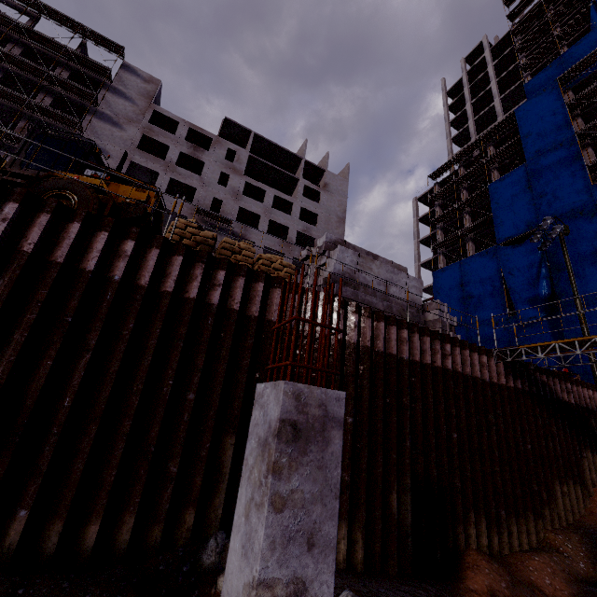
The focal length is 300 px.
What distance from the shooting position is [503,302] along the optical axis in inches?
1135

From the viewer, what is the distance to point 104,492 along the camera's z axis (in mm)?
5020

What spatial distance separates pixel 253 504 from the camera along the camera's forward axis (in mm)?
2227

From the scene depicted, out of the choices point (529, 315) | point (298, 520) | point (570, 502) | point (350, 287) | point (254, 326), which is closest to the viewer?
point (298, 520)

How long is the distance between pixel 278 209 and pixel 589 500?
4004 cm

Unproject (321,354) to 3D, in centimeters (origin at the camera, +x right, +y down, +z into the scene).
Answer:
(21, 50, 268)

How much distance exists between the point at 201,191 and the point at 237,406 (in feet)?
108

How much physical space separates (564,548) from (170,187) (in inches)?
1612

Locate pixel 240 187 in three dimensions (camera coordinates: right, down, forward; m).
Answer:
(-7.24, -13.74, 37.09)

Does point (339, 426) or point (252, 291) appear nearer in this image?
point (339, 426)

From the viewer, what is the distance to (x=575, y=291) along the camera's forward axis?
62.0ft

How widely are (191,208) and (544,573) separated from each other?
35.8m

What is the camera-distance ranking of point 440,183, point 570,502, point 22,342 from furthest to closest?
point 440,183 → point 570,502 → point 22,342

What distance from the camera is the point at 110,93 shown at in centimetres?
3262

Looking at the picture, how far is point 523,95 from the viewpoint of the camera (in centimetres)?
4291

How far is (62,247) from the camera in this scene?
575 centimetres

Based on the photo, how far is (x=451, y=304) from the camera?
33875mm

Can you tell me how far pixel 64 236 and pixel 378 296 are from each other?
28.6 feet

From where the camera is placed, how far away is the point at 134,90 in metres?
34.1

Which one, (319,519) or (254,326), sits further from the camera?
(254,326)

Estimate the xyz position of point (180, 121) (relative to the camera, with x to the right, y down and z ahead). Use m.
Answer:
(-14.14, -21.19, 35.78)

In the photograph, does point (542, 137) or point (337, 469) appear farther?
point (542, 137)

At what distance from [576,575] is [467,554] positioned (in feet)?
11.5
